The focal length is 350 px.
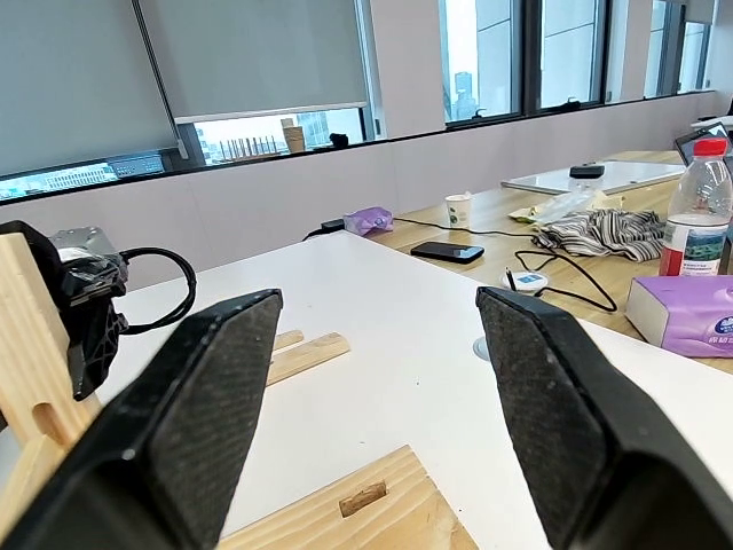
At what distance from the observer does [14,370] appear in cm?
19.5

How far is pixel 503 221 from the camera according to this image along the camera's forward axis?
935 mm

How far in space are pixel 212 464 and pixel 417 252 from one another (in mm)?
770

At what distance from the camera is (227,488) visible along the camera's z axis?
72mm

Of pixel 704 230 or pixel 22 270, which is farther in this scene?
pixel 704 230

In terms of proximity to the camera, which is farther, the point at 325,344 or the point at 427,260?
the point at 427,260

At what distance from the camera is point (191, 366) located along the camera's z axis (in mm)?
61

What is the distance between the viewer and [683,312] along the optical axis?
370mm

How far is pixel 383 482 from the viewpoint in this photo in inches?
10.25

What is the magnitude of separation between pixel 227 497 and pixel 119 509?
0.025 meters

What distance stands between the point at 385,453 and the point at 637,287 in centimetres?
37.2

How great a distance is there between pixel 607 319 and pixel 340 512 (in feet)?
1.398

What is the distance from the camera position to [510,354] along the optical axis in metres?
0.082

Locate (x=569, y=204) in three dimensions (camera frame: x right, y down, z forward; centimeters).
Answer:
(49.6, -20.9, 87.8)

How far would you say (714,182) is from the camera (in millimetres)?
424

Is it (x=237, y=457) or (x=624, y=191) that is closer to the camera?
(x=237, y=457)

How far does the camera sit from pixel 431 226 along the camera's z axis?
1.013m

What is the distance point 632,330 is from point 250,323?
1.677 ft

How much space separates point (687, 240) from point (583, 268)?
176mm

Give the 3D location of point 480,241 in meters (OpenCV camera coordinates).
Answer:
(0.255, -0.110, 0.823)

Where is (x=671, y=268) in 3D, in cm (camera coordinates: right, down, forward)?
(39.8, -2.5, 46.2)

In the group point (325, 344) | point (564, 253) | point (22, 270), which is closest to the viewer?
point (22, 270)

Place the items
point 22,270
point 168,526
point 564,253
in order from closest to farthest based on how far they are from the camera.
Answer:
1. point 168,526
2. point 22,270
3. point 564,253
